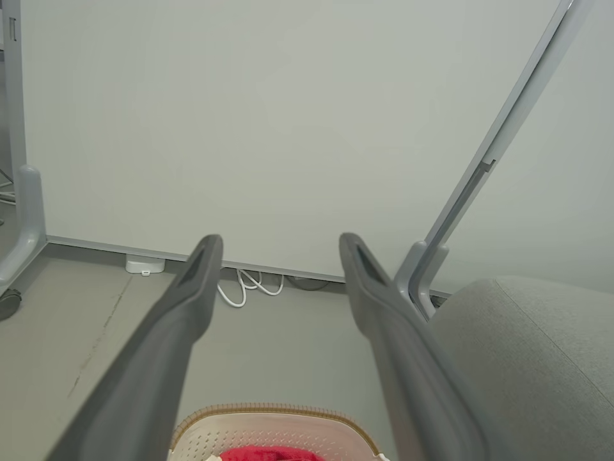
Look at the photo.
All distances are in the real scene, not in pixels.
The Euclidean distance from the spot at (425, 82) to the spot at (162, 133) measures 557mm.
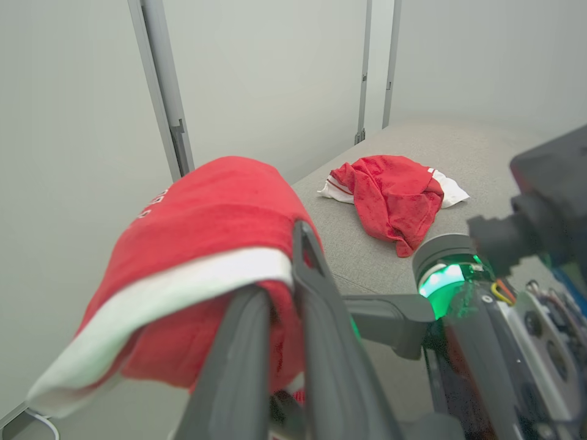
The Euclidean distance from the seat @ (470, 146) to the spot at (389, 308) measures 888mm.
